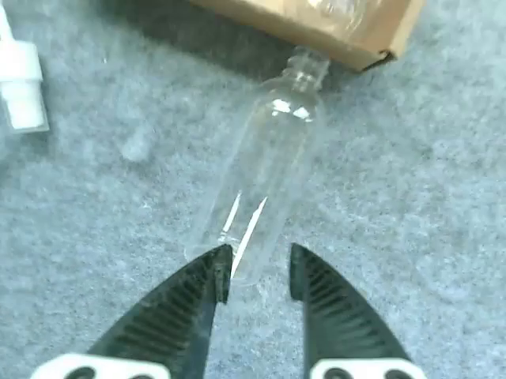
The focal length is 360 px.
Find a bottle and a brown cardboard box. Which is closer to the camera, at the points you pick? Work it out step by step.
Bottle: at (245, 217), depth ≈ 19.9 cm
Brown cardboard box: at (380, 43), depth ≈ 15.4 cm
Depths: 15.4 < 19.9
Closer to the camera: brown cardboard box
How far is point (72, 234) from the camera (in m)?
0.20
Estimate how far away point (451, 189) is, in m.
0.20
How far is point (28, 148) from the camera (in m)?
0.19
